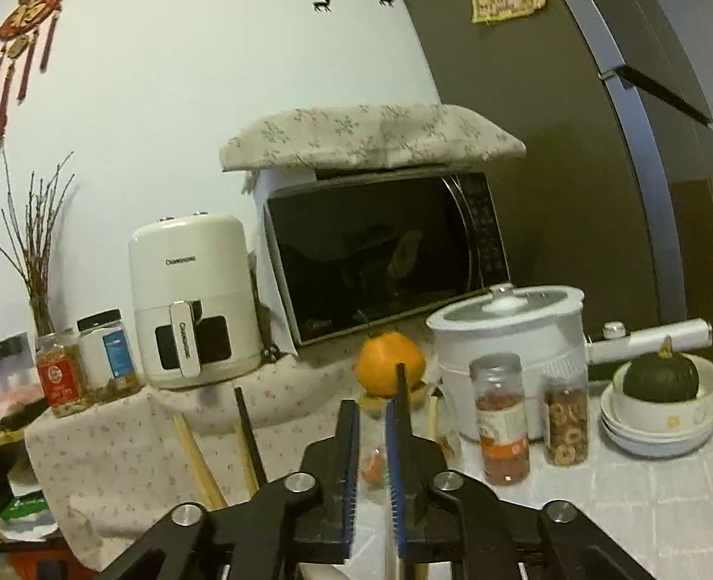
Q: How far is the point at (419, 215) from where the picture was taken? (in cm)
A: 64.2cm.
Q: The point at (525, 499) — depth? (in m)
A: 0.316m.
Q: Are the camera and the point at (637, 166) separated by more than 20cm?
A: Yes.
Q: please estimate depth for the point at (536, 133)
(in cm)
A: 74.1cm.
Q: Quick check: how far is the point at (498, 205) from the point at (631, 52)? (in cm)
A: 55.3cm.
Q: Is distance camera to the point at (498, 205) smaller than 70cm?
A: No.
